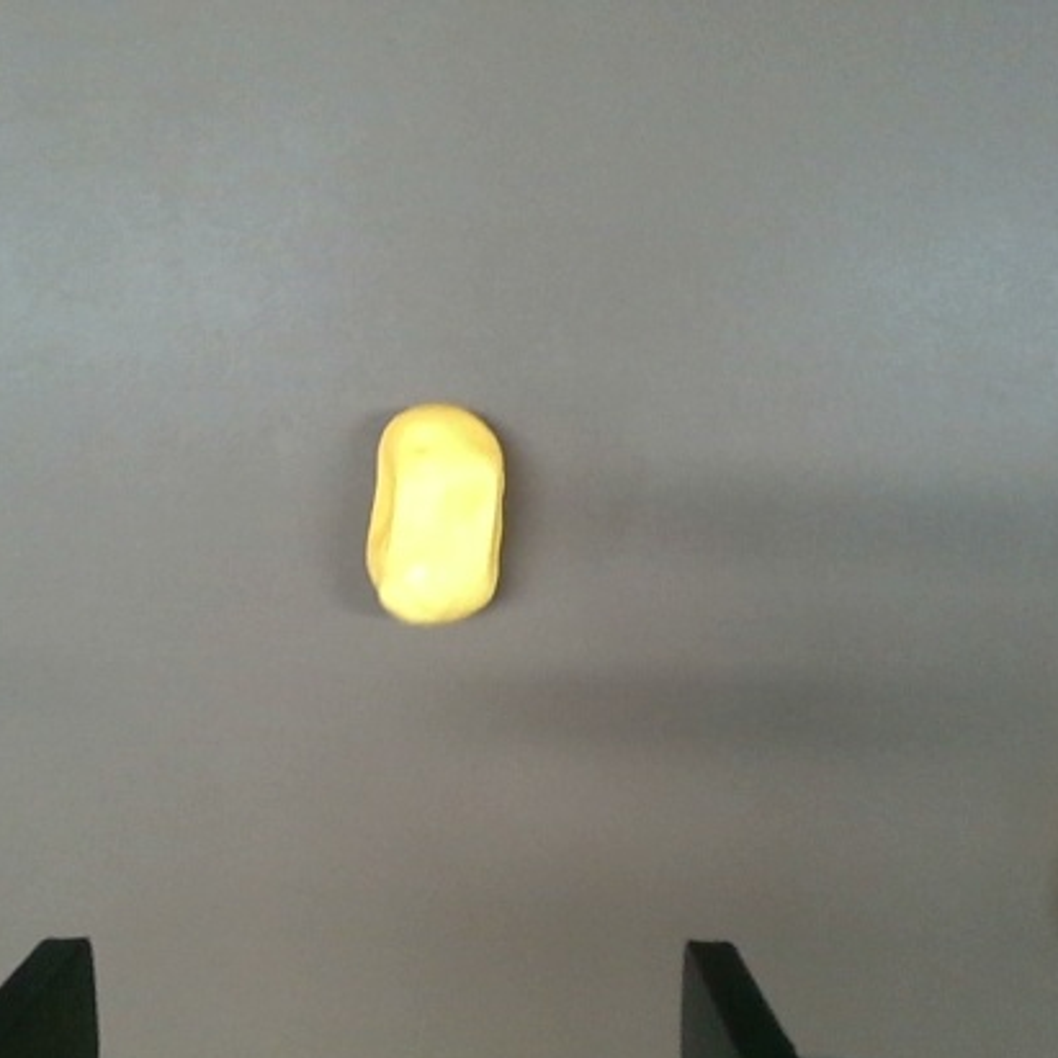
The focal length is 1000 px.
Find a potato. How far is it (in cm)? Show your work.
Pixel: (446, 516)
Edge pixels: (431, 625), (441, 401)
Apparent span = √((441 − 431)² + (625 − 401)²) = 224 px
Real span ≈ 9.2 cm
Depth = focal length × real span / apparent span = 1000 × 9.2 / 224 = 41.1 cm
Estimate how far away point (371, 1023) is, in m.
0.503
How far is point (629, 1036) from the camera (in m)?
0.503
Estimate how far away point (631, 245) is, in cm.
42.0
